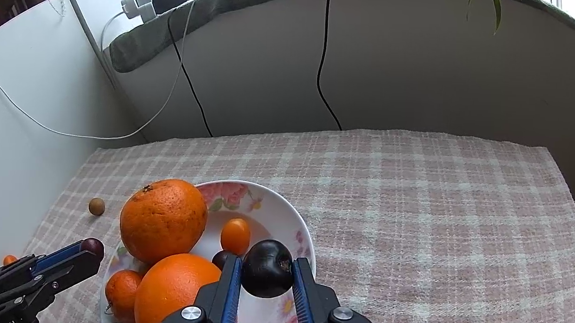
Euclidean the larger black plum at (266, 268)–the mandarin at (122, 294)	11.3cm
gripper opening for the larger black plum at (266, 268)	2.2cm
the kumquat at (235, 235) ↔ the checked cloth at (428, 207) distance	16.3cm
